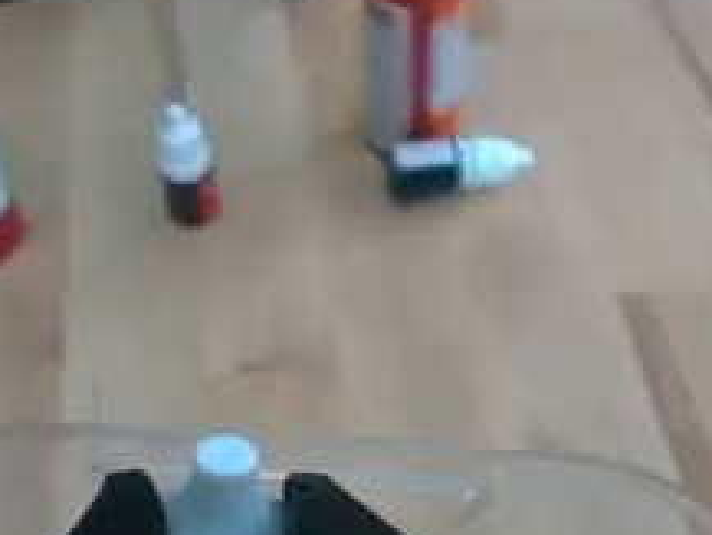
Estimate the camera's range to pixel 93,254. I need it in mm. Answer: 376 mm.
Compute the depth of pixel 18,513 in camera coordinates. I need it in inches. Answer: 12.2 in.
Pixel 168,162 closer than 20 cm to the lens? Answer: Nope.
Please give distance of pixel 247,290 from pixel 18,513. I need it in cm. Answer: 10.8 cm.
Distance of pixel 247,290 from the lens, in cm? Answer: 36.4 cm.
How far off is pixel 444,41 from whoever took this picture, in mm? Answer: 364 mm.
